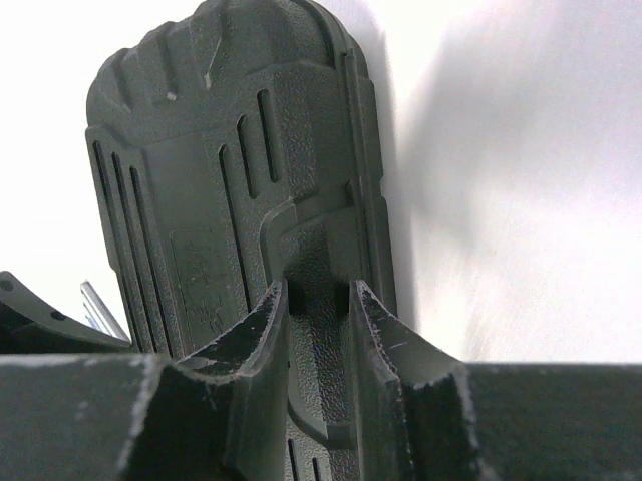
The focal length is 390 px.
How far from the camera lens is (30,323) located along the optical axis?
22.5 cm

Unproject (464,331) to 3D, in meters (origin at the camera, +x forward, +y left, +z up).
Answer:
(0.159, -0.057, -0.036)

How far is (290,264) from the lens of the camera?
134 millimetres

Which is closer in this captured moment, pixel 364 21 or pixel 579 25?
pixel 579 25

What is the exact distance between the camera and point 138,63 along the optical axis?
156mm

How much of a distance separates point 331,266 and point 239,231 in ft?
0.121

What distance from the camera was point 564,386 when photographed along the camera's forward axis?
0.032m

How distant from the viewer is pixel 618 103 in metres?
0.106

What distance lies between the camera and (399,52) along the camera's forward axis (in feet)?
0.485

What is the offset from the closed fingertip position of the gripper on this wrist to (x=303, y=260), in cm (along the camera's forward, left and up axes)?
(-1.7, 0.6, 1.1)

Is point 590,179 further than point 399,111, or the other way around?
point 399,111

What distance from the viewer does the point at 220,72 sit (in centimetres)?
13.3

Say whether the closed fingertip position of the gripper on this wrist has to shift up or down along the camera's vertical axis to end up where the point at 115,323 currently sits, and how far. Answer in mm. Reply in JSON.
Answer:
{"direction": "down", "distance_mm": 108}

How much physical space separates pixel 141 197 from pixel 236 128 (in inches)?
2.68

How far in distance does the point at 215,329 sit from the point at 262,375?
0.099 meters

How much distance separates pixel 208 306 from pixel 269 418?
92mm

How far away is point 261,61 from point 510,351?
0.444 ft

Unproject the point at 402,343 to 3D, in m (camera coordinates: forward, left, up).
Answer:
(0.085, -0.017, -0.022)

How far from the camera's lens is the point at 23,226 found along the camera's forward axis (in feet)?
2.114

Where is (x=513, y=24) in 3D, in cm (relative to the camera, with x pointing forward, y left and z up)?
(11.9, -5.7, 6.7)

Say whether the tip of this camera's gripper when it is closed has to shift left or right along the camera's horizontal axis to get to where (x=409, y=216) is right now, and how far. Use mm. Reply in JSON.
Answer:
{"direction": "right", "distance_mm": 36}

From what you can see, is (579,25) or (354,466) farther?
(354,466)

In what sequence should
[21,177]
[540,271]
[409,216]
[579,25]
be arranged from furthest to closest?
[21,177] → [409,216] → [540,271] → [579,25]

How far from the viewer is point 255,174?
0.438ft

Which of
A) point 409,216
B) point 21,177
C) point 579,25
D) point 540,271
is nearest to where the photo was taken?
point 579,25

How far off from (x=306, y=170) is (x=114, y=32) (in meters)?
0.309

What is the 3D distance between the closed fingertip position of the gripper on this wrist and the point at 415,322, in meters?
0.053
